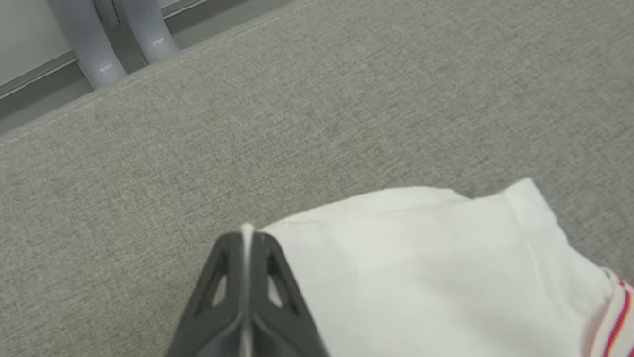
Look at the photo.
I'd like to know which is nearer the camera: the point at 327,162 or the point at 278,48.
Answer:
The point at 327,162.
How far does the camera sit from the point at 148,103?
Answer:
0.197 meters.
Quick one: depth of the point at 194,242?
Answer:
0.165 meters.
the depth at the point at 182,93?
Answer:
0.201 meters.
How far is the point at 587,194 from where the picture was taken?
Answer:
0.201 meters.
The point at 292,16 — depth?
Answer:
0.229 meters.
